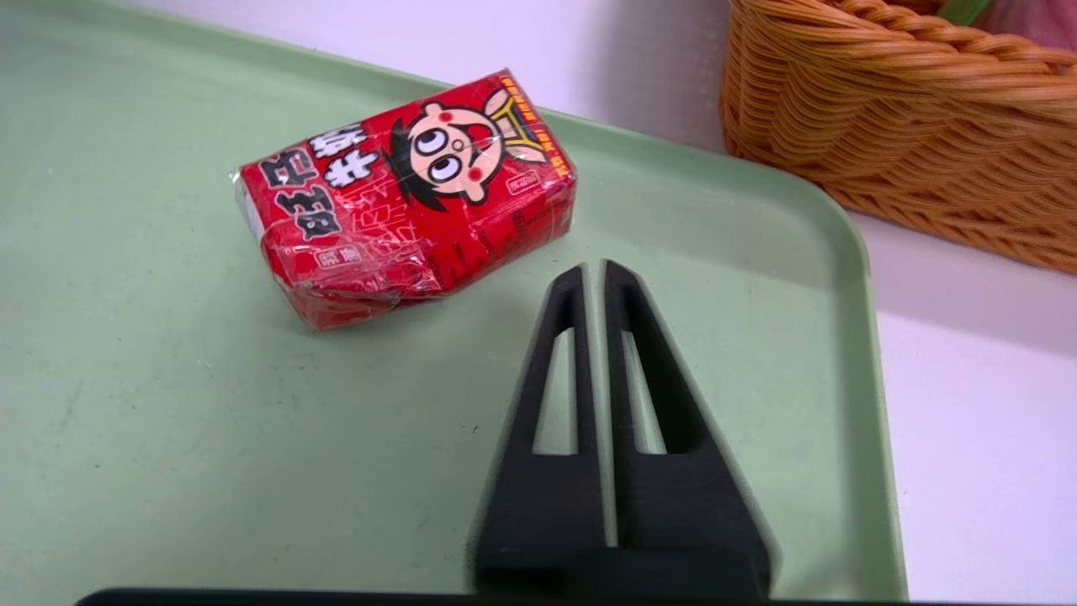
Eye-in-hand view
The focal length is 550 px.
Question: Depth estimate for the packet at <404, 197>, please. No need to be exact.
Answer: From the lens, the packet at <404, 197> is about 6 inches away.

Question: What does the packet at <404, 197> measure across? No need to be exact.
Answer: The width of the packet at <404, 197> is 2 inches.

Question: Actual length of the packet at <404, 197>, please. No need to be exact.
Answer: The overall length of the packet at <404, 197> works out to 3 inches.

